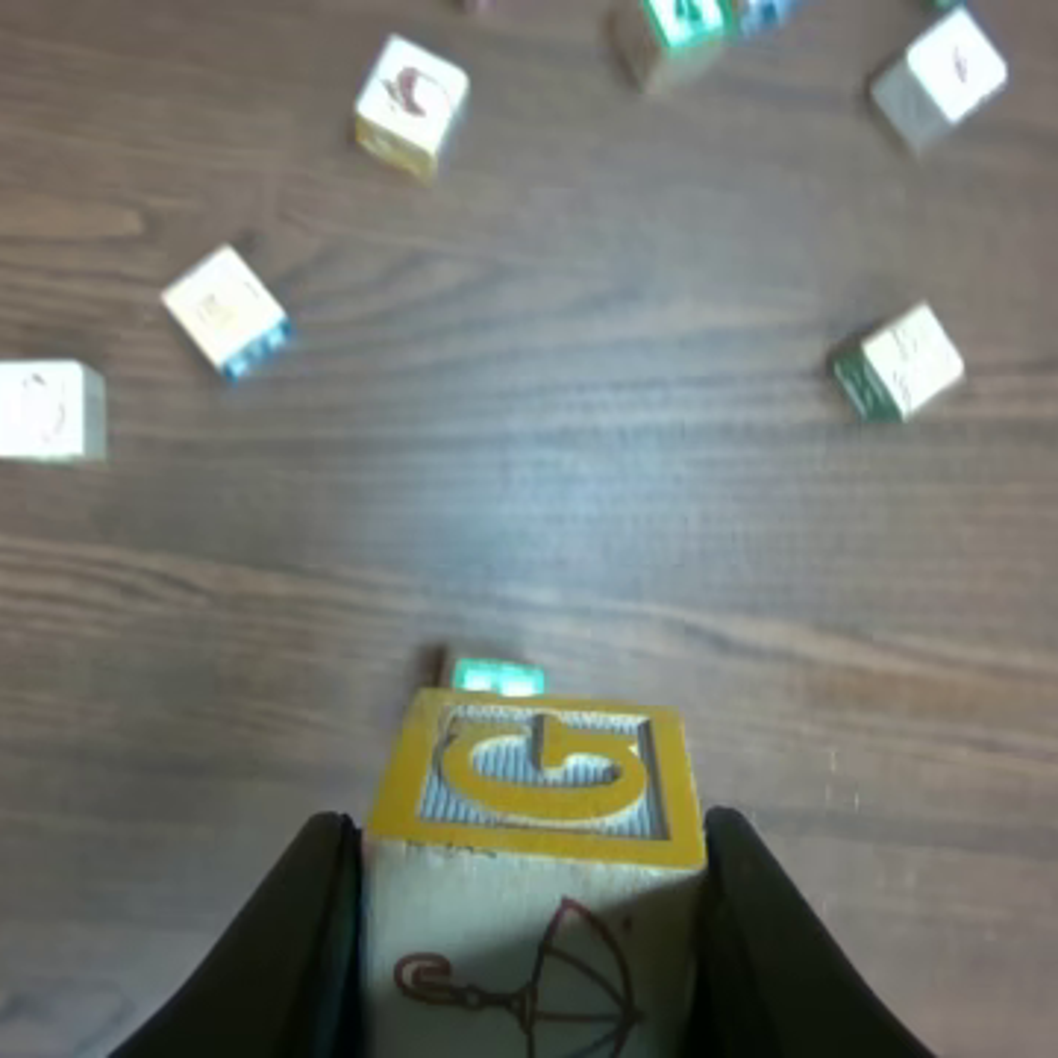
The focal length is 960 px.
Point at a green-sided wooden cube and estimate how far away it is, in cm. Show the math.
Position in the image: (897, 368)
Endpoints: (877, 333), (922, 405)
Size in the image = √((922 - 877)² + (405 - 333)²) = 85 px
True size ≈ 3.1 cm
Distance = focal length · true size / size in the image = 960 · 3.1 / 85 = 35.0 cm
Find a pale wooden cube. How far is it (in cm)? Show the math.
Position in the image: (42, 392)
Endpoints: (47, 362), (47, 459)
Size in the image = 459 - 362 = 97 px
True size ≈ 3.2 cm
Distance = focal length · true size / size in the image = 960 · 3.2 / 97 = 31.7 cm
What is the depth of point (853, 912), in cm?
37.2
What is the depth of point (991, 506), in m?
0.38
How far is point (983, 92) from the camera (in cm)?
35.0
